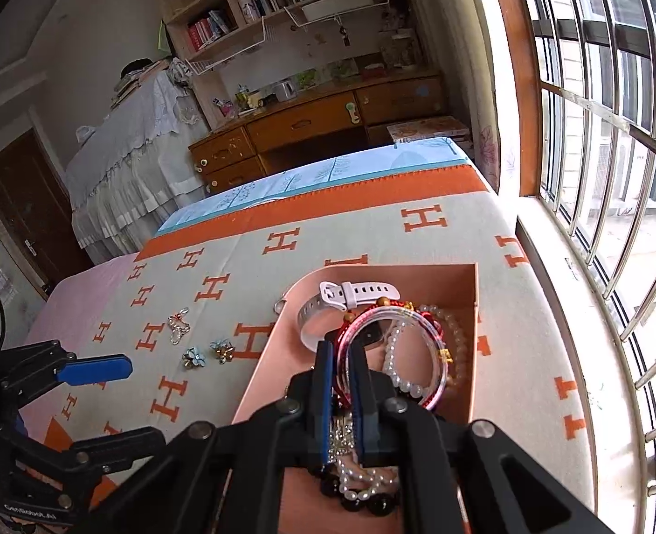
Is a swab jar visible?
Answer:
No
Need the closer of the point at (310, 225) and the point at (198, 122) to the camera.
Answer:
point at (310, 225)
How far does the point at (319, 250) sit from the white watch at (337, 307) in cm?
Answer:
15.2
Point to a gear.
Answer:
Not in this picture
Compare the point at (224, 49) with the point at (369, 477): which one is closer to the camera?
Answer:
point at (369, 477)
